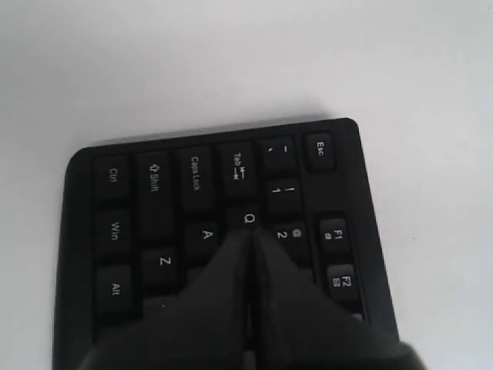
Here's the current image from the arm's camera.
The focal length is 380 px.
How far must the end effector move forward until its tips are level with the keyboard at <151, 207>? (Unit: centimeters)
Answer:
The keyboard at <151, 207> is 5.2 centimeters ahead.
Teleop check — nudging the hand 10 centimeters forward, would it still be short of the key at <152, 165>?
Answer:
No.
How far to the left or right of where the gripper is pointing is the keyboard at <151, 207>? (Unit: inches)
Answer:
1.7 inches left.
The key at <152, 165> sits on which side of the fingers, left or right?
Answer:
Left, as far as I can tell.
